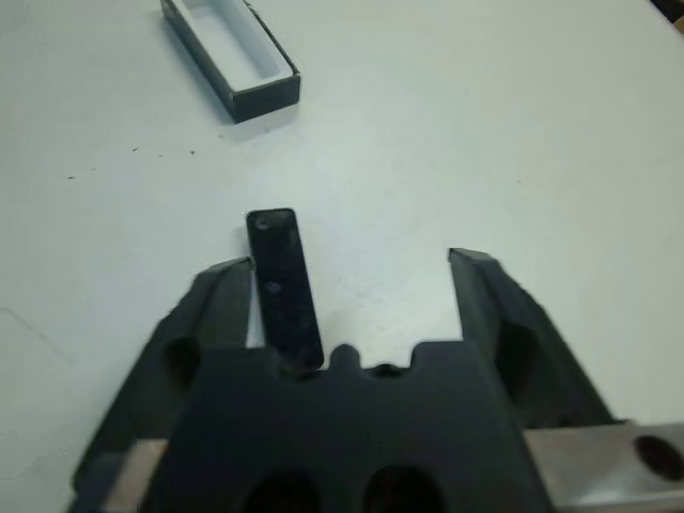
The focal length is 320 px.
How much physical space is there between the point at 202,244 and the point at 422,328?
0.136m

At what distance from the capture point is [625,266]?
0.802 ft

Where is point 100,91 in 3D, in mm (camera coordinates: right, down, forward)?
(-153, -111, 189)

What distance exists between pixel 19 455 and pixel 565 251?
33.4 centimetres

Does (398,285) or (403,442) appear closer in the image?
(403,442)

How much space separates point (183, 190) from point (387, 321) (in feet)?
0.461

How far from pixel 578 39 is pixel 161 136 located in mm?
421

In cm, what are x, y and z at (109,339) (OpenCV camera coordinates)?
(-11.7, 3.1, 15.1)

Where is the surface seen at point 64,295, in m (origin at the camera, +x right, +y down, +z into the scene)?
(-0.140, 0.010, 0.152)

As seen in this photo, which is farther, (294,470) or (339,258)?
(339,258)

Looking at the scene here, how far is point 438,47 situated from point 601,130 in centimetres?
16.9

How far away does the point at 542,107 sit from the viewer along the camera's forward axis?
0.924ft

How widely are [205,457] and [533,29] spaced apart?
44.0 cm

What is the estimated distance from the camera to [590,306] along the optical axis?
0.739 ft

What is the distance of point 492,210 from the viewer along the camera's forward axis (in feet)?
0.762

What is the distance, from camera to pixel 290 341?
0.156 m

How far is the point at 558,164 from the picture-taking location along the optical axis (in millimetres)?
263

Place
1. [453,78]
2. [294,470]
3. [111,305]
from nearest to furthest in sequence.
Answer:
[294,470] < [111,305] < [453,78]

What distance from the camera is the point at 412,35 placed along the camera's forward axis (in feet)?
0.895

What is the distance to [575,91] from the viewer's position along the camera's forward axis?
11.83 inches

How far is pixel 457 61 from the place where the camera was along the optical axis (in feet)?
0.904

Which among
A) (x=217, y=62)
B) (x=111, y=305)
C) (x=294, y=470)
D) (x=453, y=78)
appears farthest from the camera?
(x=453, y=78)

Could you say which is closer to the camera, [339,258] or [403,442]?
[403,442]
